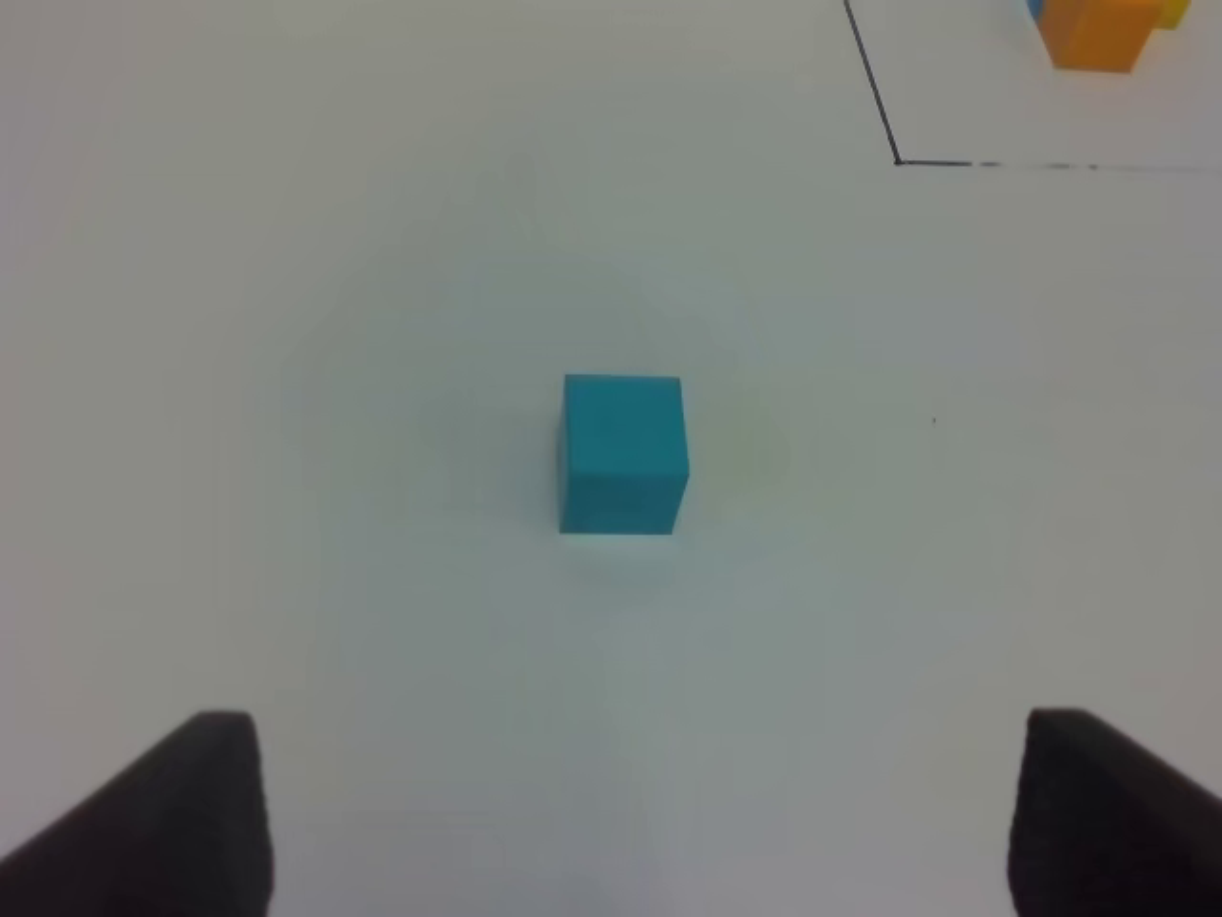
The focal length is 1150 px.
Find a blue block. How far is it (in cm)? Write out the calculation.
Position in the image: (621, 421)
Endpoints: (621, 534), (625, 377)
Apparent span = sqrt((625 - 621)^2 + (534 - 377)^2) = 157 px
True span: about 5.3 cm
Distance = focal length * true span / apparent span = 1150 * 5.3 / 157 = 38.8 cm
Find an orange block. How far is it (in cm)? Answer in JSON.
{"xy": [1089, 33], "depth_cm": 55.5}
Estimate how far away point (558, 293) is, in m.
0.457
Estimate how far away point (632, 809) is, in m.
0.346
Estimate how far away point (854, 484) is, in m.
0.420
